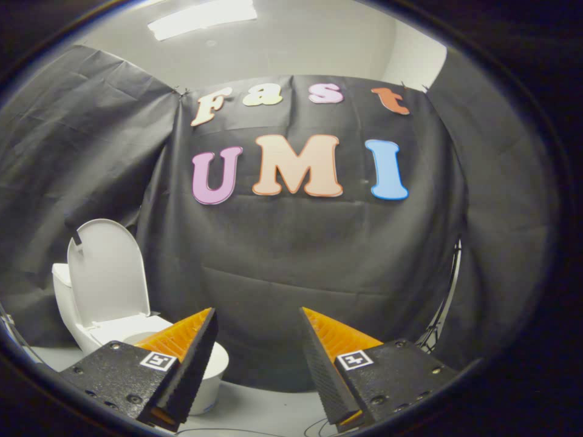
Operator: which of pixel 255,84 and pixel 428,238 does the camera see from farther away
Robot: Pixel 255,84.
Operator: Estimate how far from the lens pixel 362,180 is. Roughly is fine.
Robot: 667 mm.
Operator: Is pixel 249,224 more distant from the camera than 400 mm? Answer yes or no.
Robot: Yes.
Operator: How far off is pixel 393,280 from whoever took this picture? Roughly is fine.
Robot: 596 mm.
